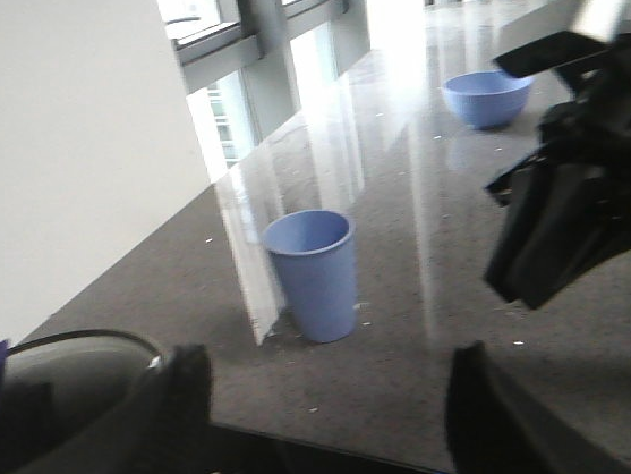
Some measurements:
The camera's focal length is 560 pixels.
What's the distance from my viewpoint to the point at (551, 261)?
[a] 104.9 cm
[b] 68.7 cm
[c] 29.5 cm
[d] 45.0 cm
[c]

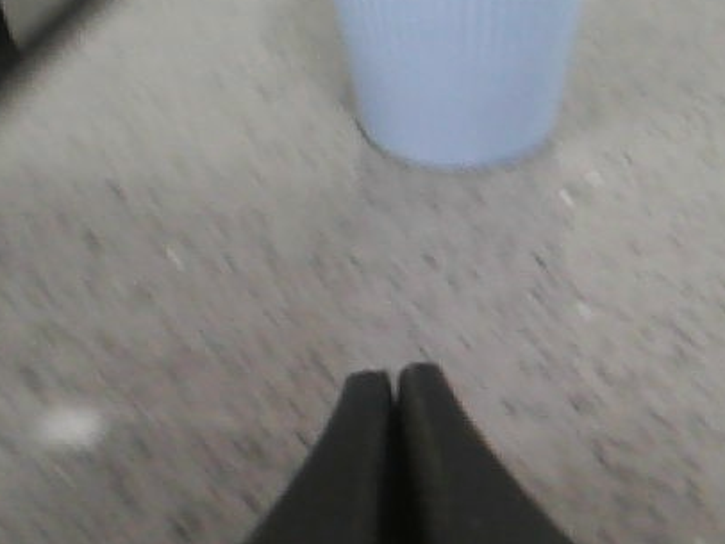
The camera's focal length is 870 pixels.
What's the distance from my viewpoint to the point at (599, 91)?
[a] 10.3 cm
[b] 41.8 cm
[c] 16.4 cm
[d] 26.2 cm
[d]

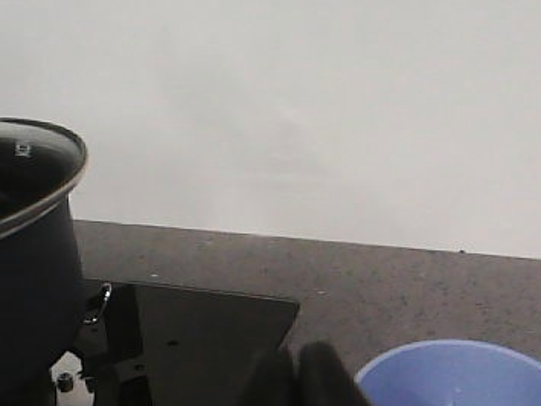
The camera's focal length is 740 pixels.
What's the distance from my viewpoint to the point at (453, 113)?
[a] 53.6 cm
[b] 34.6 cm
[a]

